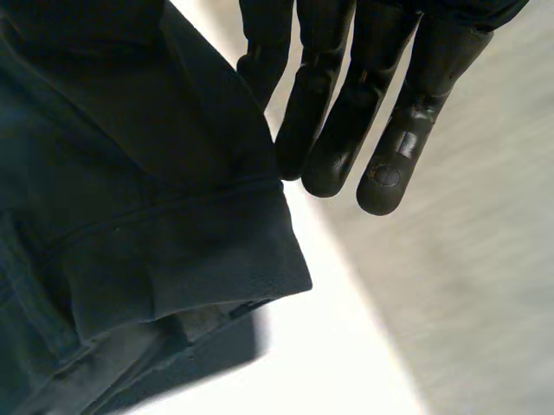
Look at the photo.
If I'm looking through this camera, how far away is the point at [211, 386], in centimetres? Depth: 27 centimetres.
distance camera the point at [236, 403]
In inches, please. Roughly 11 inches.
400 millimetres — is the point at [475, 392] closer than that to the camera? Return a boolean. False
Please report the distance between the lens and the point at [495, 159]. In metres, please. Somewhere near 0.51 metres.
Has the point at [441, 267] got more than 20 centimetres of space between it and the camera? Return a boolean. True
